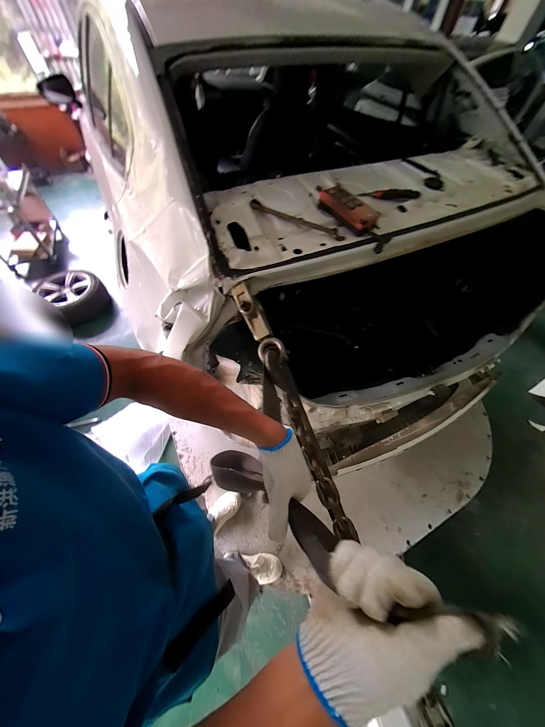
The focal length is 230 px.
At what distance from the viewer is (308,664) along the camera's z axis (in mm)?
207

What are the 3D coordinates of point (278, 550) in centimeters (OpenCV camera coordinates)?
(2.9, 90.1, 113.1)

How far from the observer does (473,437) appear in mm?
1423

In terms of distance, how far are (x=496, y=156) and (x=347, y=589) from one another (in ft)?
4.37

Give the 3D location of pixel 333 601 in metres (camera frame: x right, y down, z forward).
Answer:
(0.059, 0.231, 0.228)

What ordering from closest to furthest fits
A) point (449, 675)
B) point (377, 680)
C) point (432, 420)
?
point (377, 680) → point (432, 420) → point (449, 675)

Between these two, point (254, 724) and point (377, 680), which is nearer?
point (377, 680)

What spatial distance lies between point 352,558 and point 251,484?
0.646 ft

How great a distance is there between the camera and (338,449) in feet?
3.50

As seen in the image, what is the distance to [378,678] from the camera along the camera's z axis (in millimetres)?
181

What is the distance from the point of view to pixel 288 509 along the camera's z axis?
34.1cm

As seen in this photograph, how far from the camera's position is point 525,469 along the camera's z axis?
1.82 metres

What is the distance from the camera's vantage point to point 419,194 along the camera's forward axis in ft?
2.37

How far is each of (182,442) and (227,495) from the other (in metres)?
0.40

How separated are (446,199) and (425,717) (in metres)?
1.15

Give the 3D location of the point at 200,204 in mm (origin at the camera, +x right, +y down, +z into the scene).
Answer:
(-165, -368, 541)

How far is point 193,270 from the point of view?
0.55 meters

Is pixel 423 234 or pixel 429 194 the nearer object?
pixel 423 234

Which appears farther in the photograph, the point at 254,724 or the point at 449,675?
the point at 449,675

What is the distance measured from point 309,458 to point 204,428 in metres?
1.10

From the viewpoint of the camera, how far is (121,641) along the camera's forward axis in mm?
221

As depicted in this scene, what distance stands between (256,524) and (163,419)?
116.8 centimetres

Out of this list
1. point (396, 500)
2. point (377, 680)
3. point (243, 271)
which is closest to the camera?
point (377, 680)
